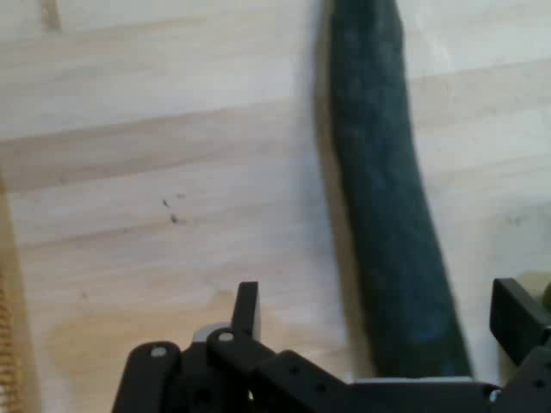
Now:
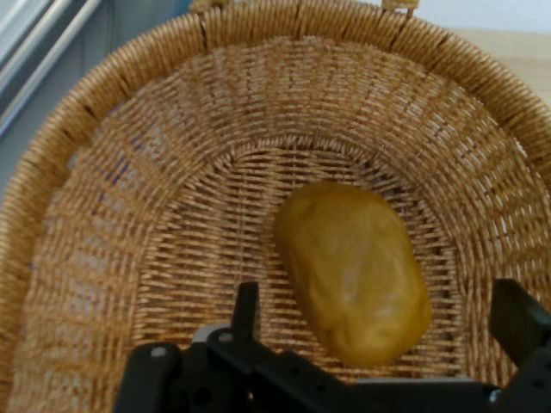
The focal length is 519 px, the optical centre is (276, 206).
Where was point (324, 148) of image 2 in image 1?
out of view
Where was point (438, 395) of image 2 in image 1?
on the gripper
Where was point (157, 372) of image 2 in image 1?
on the gripper
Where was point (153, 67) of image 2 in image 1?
out of view
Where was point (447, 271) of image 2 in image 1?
out of view
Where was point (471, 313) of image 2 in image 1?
out of view
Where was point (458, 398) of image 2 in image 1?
on the gripper
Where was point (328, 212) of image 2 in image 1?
out of view
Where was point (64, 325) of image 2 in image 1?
out of view
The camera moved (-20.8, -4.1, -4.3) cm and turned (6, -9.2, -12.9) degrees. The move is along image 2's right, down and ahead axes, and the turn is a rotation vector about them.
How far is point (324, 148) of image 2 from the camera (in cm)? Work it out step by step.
Same point in image 1: out of view, so can't triangulate
Estimated depth: about 30.6 cm
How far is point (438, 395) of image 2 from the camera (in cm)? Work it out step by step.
Same point in image 1: it moves with the camera, so can't triangulate
Estimated depth: about 10.8 cm
